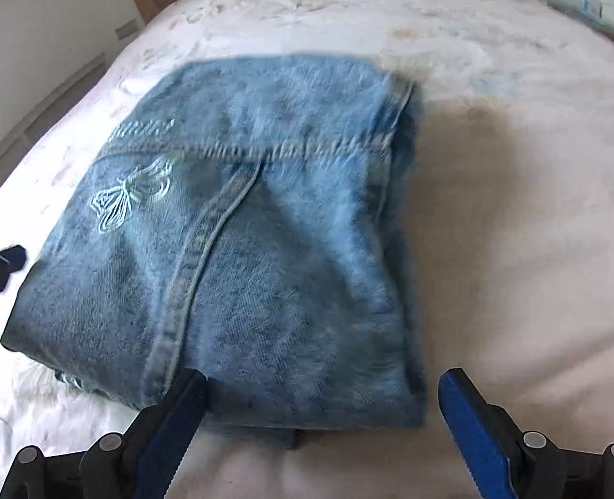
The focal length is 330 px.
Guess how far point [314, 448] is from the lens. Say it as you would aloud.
twelve centimetres
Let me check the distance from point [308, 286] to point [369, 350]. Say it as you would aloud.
three centimetres
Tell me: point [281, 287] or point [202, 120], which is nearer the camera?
point [281, 287]
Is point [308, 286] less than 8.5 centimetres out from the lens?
nope
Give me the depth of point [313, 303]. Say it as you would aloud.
twelve centimetres
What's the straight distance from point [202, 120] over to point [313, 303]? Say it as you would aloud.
sixteen centimetres
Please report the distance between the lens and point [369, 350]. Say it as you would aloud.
twelve centimetres
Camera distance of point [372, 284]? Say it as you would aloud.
thirteen centimetres
